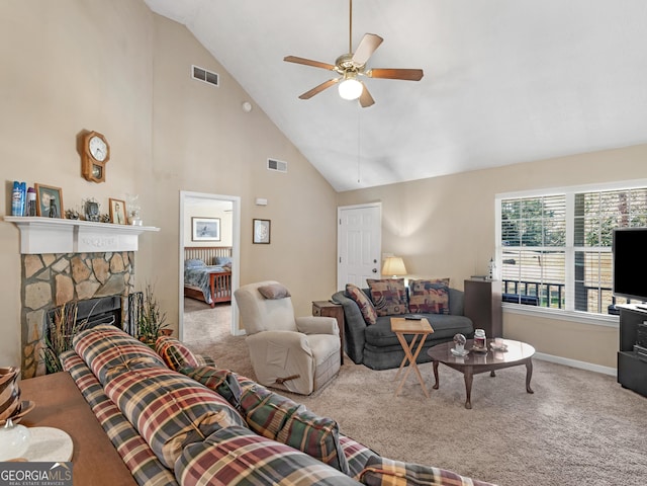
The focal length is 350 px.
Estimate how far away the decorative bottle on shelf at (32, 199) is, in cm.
254.9
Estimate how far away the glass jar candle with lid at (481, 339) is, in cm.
322.7
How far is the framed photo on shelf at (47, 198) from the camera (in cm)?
273.6
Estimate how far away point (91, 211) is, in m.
3.16
